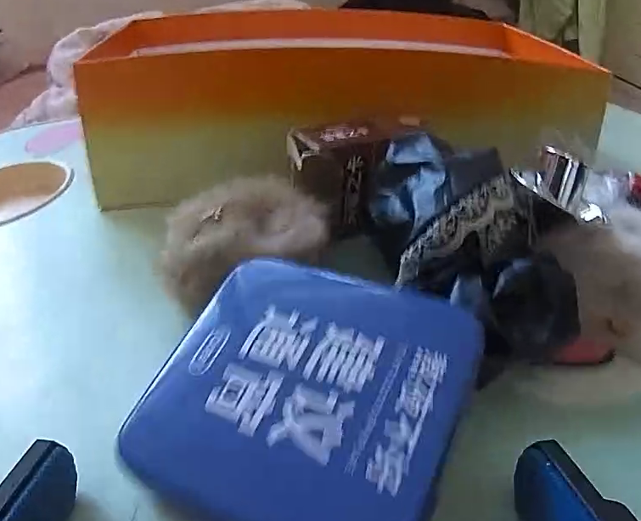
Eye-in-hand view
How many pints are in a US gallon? 8 pints
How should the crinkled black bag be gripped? Gently, pinching a gathered fold.
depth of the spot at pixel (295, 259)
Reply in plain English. From where the picture was taken, the spot at pixel (295, 259) is about 0.148 m away.
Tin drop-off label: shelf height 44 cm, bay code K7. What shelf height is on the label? 44 cm
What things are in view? There is a blue tin, a large open orange and yellow box, a small brown box, a crinkled black bag, fluffy beige items and a shiny silver object on a pale table.
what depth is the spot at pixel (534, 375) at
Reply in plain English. The picture puts the spot at pixel (534, 375) at a depth of 0.144 m.
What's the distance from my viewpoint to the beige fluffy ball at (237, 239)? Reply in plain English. Looking through the camera, the beige fluffy ball at (237, 239) is about 0.146 m away.
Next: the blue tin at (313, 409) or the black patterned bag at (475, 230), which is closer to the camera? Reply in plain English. Of the blue tin at (313, 409) and the black patterned bag at (475, 230), nearest the camera position is the blue tin.
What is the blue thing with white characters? It is a blue, rounded-corner case that looks like a tin.
